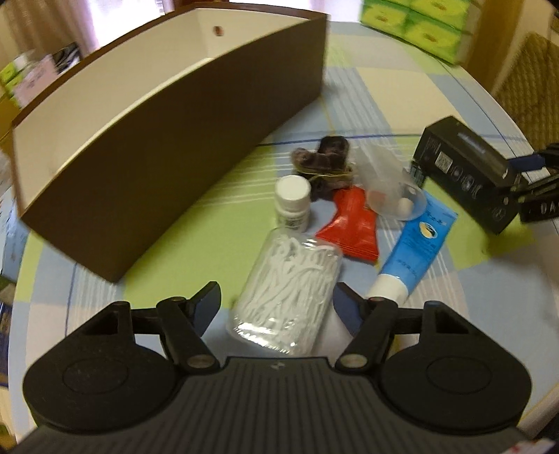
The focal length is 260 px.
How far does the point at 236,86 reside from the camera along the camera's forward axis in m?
0.19

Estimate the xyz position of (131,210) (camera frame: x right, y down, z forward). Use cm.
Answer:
(-11.0, -1.0, 17.5)

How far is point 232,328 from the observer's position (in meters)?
0.16

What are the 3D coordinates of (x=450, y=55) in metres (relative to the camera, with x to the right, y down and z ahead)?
(0.360, -0.348, 0.366)

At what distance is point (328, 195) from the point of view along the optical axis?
22.9 centimetres

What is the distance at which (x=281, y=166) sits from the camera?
257 millimetres

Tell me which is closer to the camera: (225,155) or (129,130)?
(129,130)

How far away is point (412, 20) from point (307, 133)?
1.453 ft

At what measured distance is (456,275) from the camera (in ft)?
0.61

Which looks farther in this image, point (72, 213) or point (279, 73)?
point (279, 73)

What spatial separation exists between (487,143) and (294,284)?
25.2 centimetres

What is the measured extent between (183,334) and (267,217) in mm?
160

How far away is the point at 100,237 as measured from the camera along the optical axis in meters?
0.16

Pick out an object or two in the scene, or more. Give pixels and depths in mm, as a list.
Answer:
- desk [349,105]: 307 mm
- cotton-swab jar [287,283]: 169 mm

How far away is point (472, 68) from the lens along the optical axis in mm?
609

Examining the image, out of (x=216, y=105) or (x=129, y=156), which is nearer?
(x=129, y=156)

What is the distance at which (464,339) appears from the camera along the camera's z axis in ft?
0.19

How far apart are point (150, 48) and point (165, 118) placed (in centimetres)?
27.1
